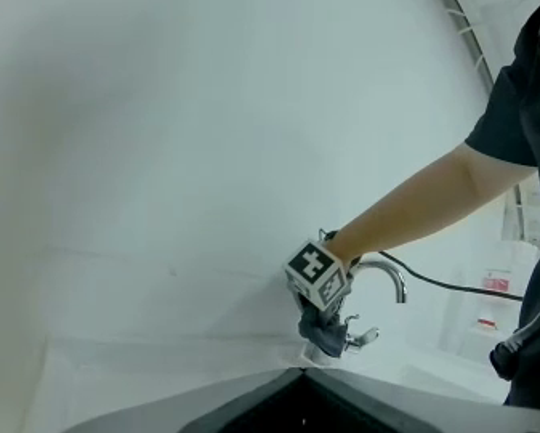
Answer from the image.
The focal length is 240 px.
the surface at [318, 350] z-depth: 48.5 centimetres
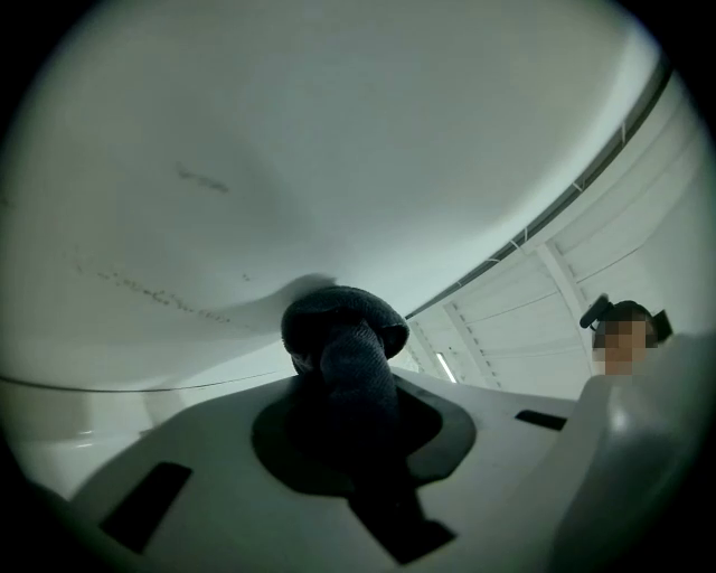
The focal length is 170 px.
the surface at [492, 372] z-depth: 233.5 centimetres
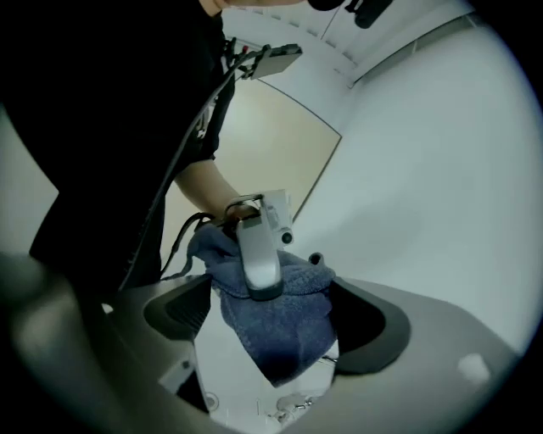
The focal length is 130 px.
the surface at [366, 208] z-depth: 39.3 centimetres
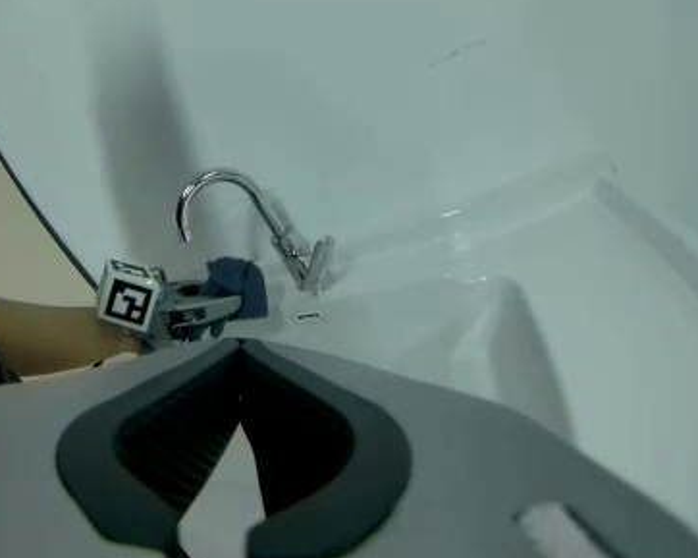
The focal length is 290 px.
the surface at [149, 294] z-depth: 30.3 centimetres
